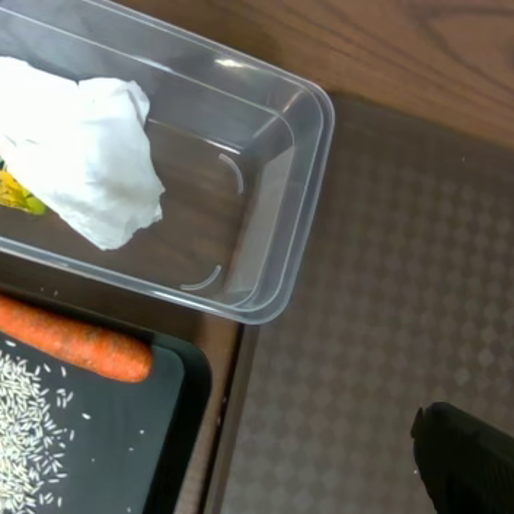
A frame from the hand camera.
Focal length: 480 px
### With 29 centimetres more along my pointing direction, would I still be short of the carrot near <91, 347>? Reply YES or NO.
NO

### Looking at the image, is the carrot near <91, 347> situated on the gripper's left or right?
left

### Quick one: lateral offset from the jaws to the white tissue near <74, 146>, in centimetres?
7.2 centimetres to the left

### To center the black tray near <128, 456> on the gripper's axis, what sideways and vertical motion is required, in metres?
0.041 metres to the left, 0.174 metres down

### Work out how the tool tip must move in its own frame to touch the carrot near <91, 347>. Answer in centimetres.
6.1 centimetres to the left, 9.8 centimetres down, 16.1 centimetres forward

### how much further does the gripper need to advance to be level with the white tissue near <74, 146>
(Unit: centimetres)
22.1 centimetres

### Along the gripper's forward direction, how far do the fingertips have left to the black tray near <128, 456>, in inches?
5.8 inches

